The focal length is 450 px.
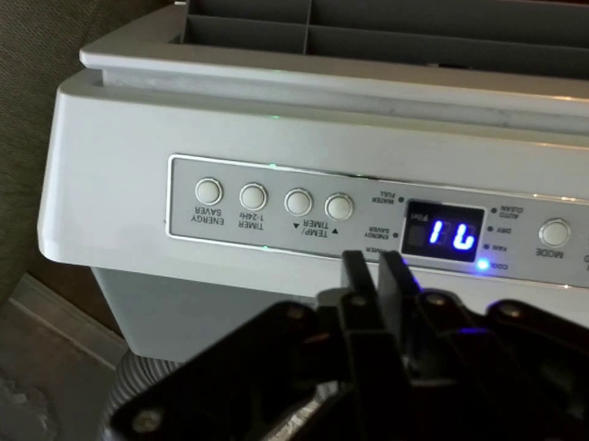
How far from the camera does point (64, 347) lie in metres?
1.342

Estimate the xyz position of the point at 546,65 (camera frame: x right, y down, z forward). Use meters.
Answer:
(0.155, -0.095, 0.278)

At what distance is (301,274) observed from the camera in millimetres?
260

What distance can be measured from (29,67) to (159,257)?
24.0cm

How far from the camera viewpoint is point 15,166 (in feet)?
1.445

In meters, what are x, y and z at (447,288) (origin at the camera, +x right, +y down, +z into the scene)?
(0.086, 0.038, 0.253)

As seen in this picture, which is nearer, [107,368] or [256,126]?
[256,126]

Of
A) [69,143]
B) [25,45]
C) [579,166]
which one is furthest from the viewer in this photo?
[25,45]

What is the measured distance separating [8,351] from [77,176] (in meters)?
1.231

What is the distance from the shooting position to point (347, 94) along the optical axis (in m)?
0.248

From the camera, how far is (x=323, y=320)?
12.8 cm

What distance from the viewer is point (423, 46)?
28.2cm

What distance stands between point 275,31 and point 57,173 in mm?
161

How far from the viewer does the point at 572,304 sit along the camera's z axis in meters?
0.247

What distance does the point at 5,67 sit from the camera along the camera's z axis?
37.9 centimetres

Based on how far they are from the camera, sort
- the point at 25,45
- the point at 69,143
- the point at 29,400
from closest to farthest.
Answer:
the point at 69,143 < the point at 25,45 < the point at 29,400

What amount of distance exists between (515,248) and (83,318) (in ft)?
4.591

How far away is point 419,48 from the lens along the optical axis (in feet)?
0.927

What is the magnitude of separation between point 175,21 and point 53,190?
0.151 meters

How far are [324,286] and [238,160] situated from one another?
8.7 cm

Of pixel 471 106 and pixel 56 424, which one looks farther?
pixel 56 424

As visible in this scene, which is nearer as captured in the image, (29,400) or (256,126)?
(256,126)

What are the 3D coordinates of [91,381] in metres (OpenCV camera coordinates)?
(-0.597, 0.475, 1.315)
